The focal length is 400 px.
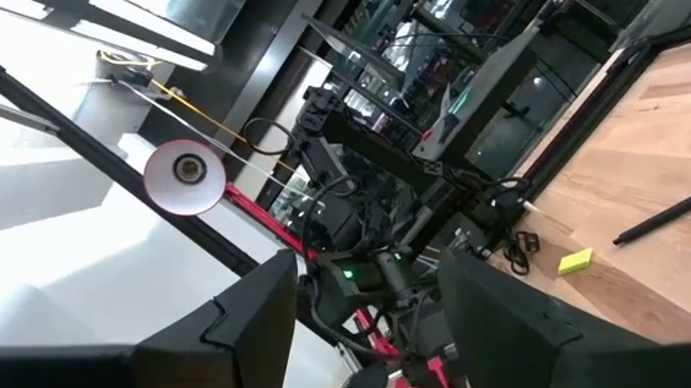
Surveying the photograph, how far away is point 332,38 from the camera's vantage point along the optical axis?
3.614 ft

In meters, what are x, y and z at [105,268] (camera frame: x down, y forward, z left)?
(0.602, 3.135, 1.935)

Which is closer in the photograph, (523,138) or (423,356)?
(423,356)

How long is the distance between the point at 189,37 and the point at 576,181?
7.332ft

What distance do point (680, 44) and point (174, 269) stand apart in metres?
3.57

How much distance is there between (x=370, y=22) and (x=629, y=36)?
200.8cm

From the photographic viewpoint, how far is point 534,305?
73mm

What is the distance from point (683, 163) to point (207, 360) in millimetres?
528

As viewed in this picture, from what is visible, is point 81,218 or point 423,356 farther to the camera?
point 81,218

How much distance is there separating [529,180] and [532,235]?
5.79 inches

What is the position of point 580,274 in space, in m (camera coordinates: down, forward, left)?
(0.091, 0.450, -0.262)

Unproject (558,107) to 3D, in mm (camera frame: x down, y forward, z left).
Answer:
(-733, 3385, -1785)

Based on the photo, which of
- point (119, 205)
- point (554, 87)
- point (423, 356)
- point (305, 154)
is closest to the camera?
point (423, 356)

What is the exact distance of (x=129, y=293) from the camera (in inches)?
120.71

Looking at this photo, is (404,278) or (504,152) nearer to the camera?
(404,278)

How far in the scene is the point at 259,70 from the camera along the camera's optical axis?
3.46 m

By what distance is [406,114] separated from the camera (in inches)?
137.67

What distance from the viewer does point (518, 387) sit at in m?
0.07

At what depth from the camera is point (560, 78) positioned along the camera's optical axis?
3.23 metres

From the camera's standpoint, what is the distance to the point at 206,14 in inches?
121.29

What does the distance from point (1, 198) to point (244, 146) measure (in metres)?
1.79

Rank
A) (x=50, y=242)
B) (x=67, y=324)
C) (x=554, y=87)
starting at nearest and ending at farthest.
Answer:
(x=67, y=324)
(x=50, y=242)
(x=554, y=87)

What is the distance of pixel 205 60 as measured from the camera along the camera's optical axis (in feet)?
8.13
